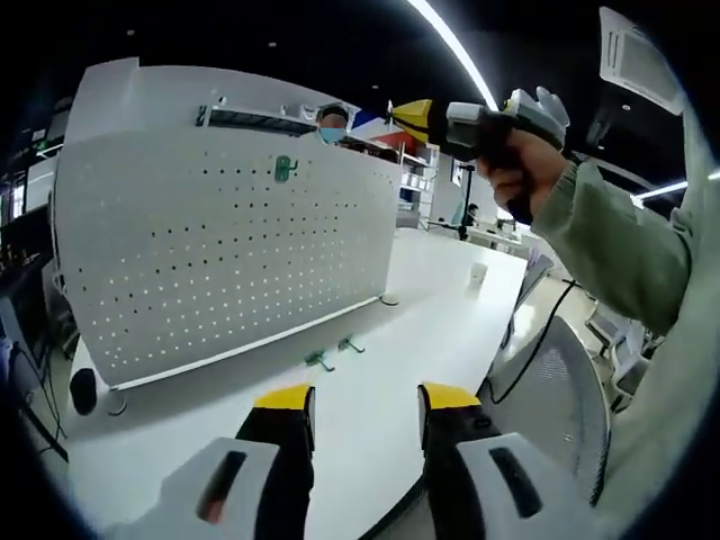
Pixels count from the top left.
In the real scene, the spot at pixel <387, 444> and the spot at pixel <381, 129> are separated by 4.819 metres, point to point.
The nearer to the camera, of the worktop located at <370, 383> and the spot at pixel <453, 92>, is the worktop located at <370, 383>.
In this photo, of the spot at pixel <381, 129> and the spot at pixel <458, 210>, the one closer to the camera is the spot at pixel <458, 210>.
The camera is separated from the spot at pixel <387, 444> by 0.249 metres.
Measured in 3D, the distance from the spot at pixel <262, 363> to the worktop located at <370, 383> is 0.186 metres.
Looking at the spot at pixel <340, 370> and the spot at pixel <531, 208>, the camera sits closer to the spot at pixel <531, 208>.
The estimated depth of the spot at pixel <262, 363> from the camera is 0.363 metres.
